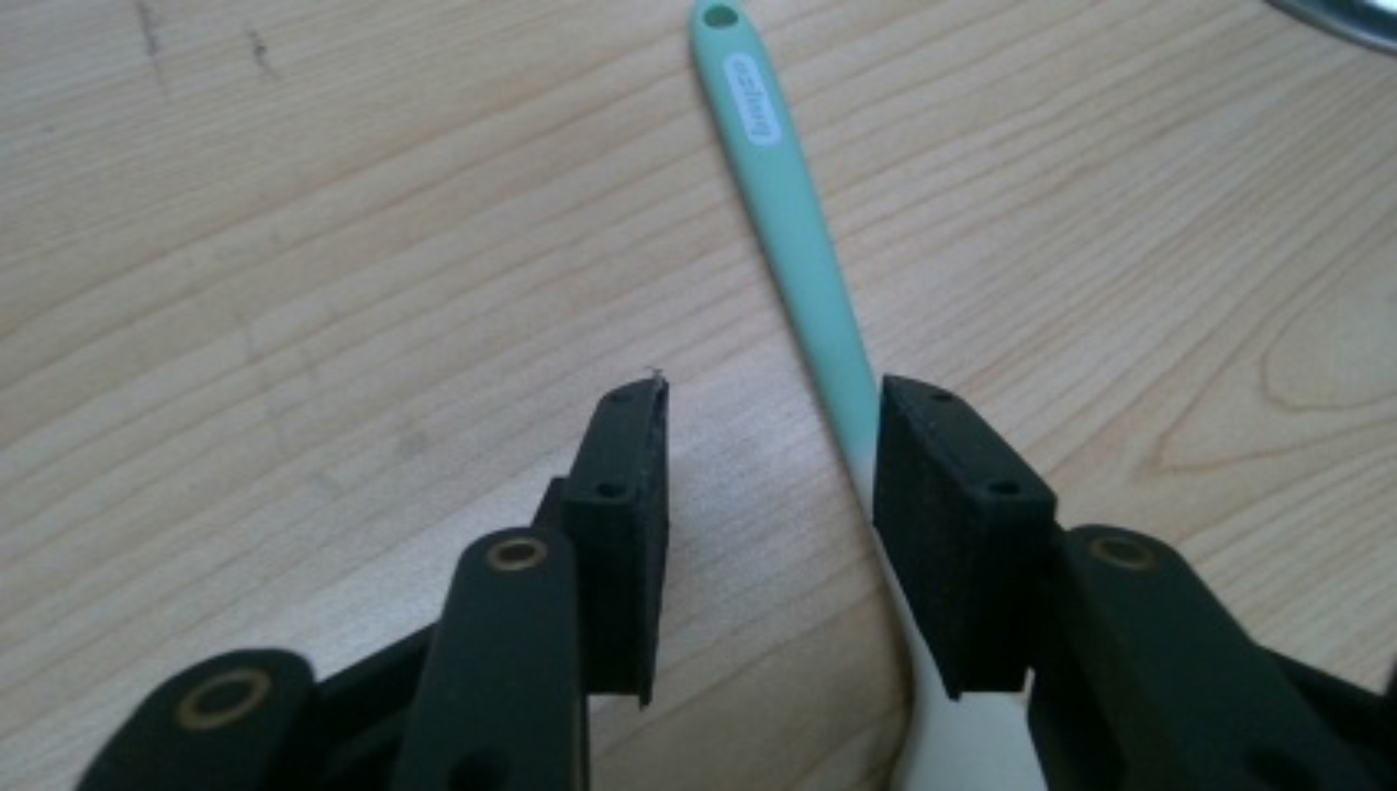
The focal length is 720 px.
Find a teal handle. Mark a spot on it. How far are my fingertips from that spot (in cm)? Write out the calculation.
Where the fingertips would meet: at (760, 443), depth: about 11.4 cm
Teal handle: at (752, 123), depth: about 14.5 cm
Ahead = object depth - fingertip depth = 14.5 - 11.4 = 3.1 cm
Right of the fingertips: about 0.1 cm
Down from the fingertips: about -6.3 cm
Total distance = sqrt(ahead^2 + right^2 + down^2) = sqrt(3.1^2 + 0.1^2 + (-6.3)^2) = 7.0 cm
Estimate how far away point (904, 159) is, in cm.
15.2
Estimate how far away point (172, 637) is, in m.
0.117
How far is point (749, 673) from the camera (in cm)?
11.6
